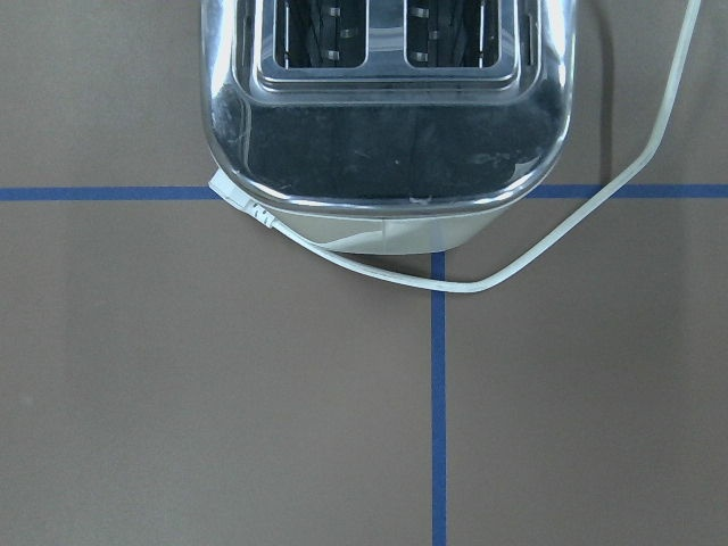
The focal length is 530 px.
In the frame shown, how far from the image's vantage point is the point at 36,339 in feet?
1.279

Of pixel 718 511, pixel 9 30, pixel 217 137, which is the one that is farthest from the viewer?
pixel 9 30

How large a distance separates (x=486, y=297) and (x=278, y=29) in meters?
0.237

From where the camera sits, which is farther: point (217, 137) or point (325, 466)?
point (325, 466)

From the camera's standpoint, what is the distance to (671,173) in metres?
0.378

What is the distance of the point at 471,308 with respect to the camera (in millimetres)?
378

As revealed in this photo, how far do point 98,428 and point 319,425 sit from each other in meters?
0.161

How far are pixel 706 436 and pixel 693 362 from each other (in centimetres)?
5.2

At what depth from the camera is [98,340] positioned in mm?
388

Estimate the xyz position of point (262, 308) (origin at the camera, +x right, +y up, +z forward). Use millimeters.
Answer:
(-74, -24, 384)

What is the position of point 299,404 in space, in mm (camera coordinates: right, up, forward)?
(-46, -93, 379)

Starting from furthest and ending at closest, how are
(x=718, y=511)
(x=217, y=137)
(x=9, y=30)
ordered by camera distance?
(x=9, y=30)
(x=718, y=511)
(x=217, y=137)

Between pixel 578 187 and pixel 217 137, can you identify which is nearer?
pixel 217 137

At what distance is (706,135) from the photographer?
0.378m

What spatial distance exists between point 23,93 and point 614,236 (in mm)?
454

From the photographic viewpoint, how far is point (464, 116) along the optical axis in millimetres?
203

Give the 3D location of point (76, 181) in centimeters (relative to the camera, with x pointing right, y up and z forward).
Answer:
(-21.6, 7.1, 39.6)

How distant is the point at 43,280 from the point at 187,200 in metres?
0.122

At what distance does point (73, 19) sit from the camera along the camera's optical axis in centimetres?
40.4

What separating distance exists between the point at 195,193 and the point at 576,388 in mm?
309

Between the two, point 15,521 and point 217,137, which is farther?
point 15,521

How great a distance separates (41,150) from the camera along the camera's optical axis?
39.9 cm

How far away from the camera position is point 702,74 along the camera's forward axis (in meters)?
0.381
